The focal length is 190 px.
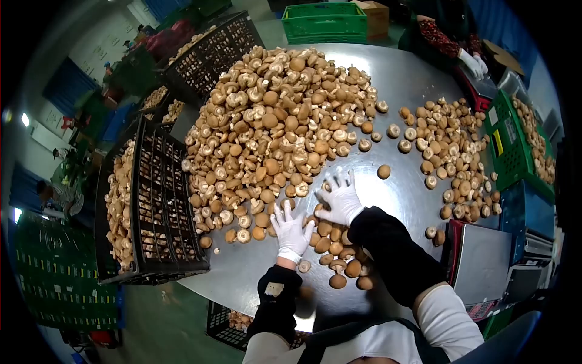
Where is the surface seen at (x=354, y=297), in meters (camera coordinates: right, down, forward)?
(0.193, 0.310, 0.417)

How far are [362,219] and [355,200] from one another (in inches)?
2.79

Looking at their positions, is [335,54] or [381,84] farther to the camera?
[335,54]

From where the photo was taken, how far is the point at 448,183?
43.6 cm

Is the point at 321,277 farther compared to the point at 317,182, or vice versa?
the point at 317,182

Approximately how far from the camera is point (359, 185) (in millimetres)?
518

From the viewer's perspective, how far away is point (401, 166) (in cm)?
49.6

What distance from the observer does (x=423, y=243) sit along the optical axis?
0.41 meters

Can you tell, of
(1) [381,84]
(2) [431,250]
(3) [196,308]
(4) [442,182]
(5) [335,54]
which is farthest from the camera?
(3) [196,308]

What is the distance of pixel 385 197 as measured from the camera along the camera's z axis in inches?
19.02

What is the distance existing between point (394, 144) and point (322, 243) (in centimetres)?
38.8

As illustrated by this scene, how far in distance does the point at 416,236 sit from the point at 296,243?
0.35 m

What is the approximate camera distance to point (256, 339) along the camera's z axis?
0.26 m

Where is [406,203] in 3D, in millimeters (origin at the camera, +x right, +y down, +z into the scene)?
(355, 56, 455)

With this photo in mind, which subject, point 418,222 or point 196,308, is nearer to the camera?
point 418,222

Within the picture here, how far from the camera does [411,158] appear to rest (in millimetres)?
489

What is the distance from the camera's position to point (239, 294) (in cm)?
49.0

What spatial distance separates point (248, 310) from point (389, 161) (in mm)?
630

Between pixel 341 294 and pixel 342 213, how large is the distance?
0.776ft

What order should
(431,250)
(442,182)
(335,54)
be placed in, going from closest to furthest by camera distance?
(431,250) → (442,182) → (335,54)

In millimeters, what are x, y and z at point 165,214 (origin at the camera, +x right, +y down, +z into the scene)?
(-363, 90, 481)

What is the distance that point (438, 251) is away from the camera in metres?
0.39

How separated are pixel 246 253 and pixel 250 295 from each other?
136 mm
